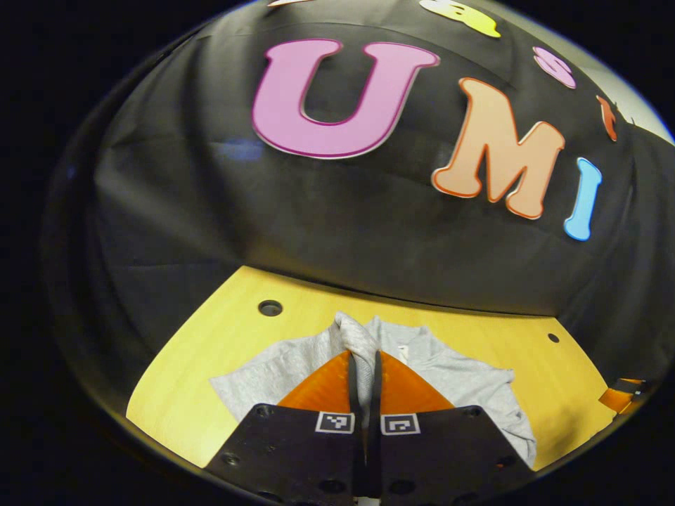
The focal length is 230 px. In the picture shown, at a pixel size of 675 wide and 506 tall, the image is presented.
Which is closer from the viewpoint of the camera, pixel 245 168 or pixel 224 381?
pixel 224 381

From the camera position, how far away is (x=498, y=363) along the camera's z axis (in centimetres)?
34.6

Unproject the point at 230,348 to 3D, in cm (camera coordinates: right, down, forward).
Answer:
(-18.6, 17.6, 31.6)

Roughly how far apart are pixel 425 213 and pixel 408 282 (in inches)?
7.49

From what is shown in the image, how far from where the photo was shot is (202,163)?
37.0cm

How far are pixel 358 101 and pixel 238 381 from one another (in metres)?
0.539

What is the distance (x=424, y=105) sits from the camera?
302 mm

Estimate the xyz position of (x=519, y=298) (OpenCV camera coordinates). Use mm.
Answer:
(507, 146, 467)

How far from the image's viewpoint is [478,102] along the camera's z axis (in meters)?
0.275

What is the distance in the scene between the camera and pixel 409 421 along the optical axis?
5.7cm

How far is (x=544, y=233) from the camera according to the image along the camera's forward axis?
1.232 ft

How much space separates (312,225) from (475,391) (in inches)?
18.54

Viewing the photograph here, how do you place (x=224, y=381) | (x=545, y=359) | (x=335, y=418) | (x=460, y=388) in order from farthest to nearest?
(x=545, y=359), (x=460, y=388), (x=224, y=381), (x=335, y=418)

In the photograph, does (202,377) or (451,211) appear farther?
(451,211)

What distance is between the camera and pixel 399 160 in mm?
366

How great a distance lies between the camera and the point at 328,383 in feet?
0.308

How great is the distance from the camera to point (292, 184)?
40.5cm

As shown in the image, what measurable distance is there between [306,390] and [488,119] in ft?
1.711

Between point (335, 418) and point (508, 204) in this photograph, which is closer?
point (335, 418)

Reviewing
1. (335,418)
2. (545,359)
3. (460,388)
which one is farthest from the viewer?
(545,359)

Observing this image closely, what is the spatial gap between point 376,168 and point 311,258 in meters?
0.254

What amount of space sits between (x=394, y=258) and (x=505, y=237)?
0.268 meters

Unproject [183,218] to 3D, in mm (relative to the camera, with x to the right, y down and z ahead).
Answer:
(-361, -91, 427)
